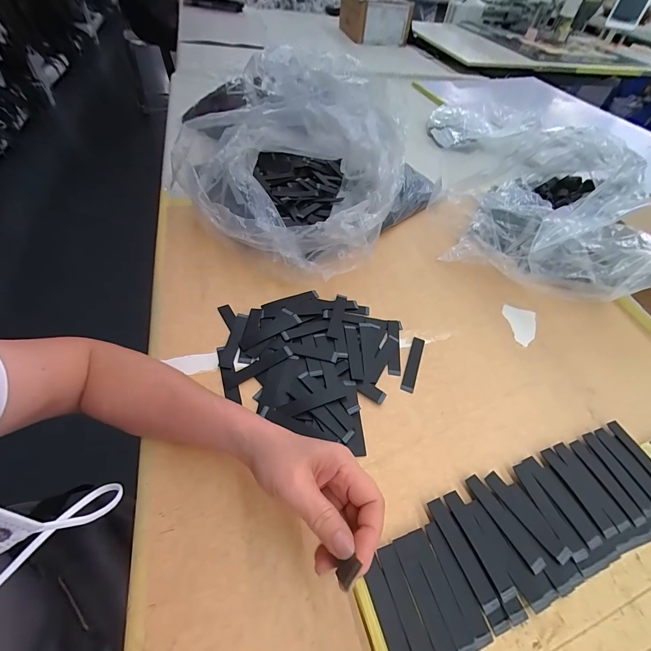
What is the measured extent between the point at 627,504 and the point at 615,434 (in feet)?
0.285

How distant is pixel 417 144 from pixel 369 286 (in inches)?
45.37

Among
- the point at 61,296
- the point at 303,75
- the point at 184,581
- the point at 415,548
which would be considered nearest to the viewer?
the point at 184,581

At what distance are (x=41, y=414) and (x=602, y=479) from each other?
59.2 centimetres

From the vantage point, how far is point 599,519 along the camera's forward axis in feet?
1.097

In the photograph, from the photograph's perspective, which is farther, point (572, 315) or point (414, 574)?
point (572, 315)

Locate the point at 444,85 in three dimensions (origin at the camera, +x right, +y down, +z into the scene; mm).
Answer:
(492, -995, 1324)

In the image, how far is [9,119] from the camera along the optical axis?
5.872 ft

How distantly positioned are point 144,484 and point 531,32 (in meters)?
2.296

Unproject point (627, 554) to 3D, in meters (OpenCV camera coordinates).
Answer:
(0.302, 0.229, 0.320)

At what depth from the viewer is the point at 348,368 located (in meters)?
0.424

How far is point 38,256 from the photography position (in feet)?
5.038

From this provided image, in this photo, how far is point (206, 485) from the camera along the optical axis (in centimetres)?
31.9

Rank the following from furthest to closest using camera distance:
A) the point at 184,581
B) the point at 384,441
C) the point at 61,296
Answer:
the point at 61,296 → the point at 384,441 → the point at 184,581

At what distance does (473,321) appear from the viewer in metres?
0.511

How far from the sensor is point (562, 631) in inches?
10.96

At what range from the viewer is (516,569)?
0.299 meters

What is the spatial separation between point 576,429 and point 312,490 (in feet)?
1.195

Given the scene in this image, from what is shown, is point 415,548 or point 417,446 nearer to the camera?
point 415,548

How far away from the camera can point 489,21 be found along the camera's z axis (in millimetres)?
1653

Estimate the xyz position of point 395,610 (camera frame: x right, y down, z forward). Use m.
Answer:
(0.061, 0.247, 0.277)

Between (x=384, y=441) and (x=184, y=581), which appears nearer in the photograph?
(x=184, y=581)

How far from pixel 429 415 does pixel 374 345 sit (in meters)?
0.117
